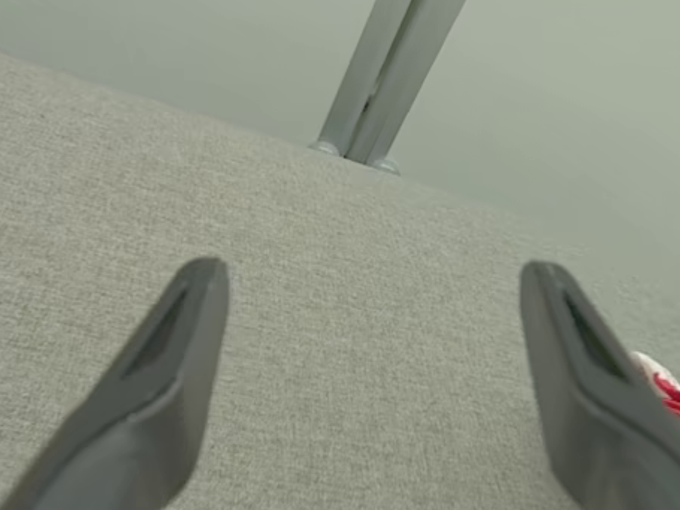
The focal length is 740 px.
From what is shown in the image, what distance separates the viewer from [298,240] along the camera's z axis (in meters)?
0.327

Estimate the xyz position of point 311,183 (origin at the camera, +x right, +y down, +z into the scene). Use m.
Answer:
(-0.014, -0.038, 0.384)

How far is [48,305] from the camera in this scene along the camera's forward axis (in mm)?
239

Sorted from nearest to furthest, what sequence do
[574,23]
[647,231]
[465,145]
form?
[574,23], [465,145], [647,231]

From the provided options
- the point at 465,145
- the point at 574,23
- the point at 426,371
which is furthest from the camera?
the point at 465,145

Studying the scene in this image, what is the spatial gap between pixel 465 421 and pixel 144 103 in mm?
246

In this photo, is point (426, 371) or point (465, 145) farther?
point (465, 145)

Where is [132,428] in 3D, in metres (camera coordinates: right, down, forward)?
(-0.021, 0.018, 0.075)

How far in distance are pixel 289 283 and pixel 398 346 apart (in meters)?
0.051

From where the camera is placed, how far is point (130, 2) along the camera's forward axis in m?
0.634

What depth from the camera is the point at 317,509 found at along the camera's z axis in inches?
8.55

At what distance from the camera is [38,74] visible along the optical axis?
380 millimetres

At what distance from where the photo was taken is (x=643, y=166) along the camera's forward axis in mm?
802

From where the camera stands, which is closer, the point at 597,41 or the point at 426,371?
the point at 426,371

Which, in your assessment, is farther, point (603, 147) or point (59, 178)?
point (603, 147)

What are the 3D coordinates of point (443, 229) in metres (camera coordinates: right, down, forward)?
(0.057, -0.014, 0.395)

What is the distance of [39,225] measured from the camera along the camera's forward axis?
270 mm

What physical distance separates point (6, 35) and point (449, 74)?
1.342 feet

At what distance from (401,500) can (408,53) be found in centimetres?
54.2

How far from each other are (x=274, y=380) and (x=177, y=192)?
4.39 inches

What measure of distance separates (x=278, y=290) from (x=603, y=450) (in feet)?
0.722

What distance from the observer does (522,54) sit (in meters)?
0.708

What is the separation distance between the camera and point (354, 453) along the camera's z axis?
238 mm
